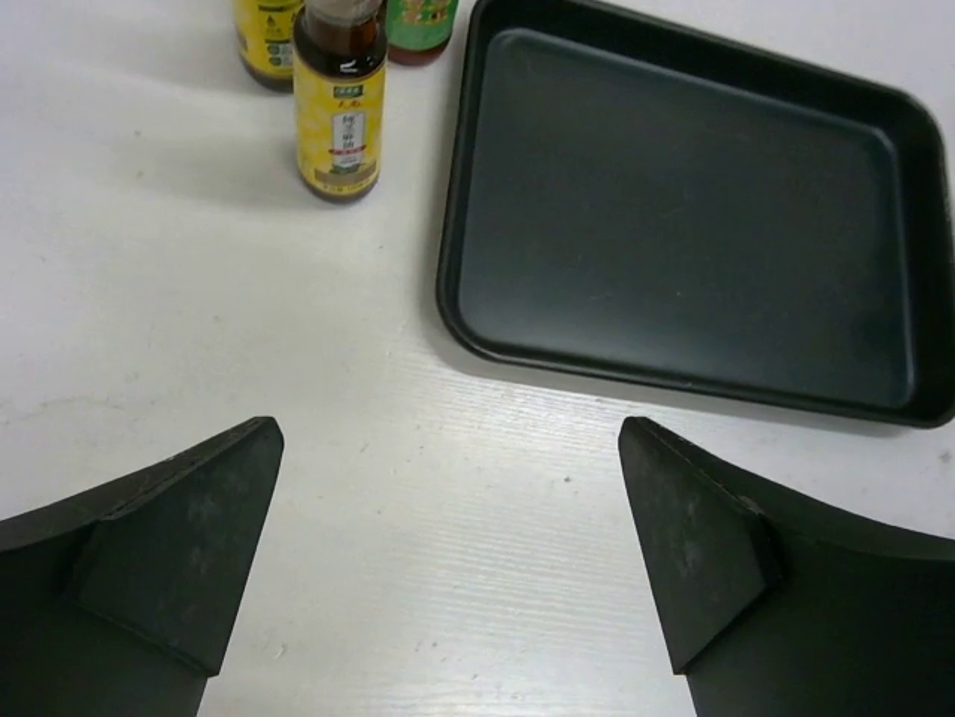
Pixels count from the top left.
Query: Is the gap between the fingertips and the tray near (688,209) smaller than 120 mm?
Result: No
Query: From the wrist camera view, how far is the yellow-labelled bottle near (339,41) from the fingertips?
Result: 154 mm away.
